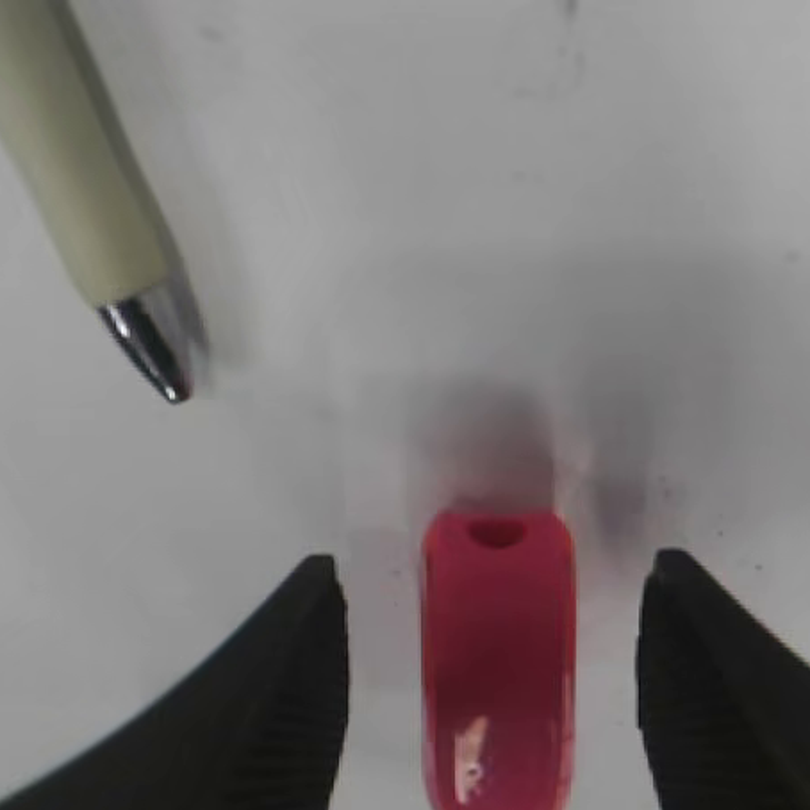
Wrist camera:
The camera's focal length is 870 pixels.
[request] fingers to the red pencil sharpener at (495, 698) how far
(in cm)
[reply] about 1.8cm
